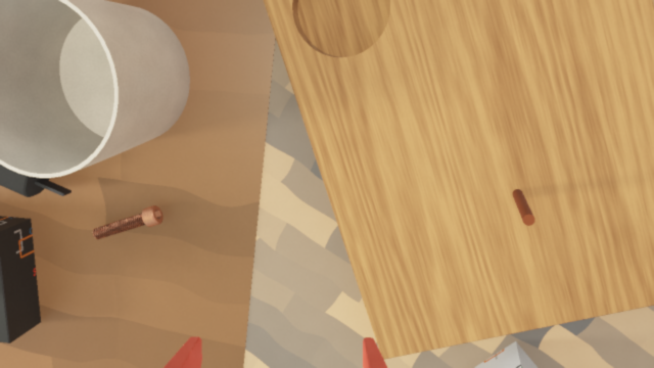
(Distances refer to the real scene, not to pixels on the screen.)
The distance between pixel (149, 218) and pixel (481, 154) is 15.2 cm.
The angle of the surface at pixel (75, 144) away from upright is 3°.
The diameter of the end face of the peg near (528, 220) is 0.4 cm.
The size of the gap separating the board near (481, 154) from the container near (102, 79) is 4.5 cm.
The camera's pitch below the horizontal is 73°.
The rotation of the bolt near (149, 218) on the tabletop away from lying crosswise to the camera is 20°.
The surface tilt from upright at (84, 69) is 90°.
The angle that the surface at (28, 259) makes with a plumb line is 0°.
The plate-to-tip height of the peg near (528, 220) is 3.7 cm.
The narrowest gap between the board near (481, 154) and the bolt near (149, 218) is 8.4 cm.
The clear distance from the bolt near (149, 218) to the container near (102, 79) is 3.0 cm.
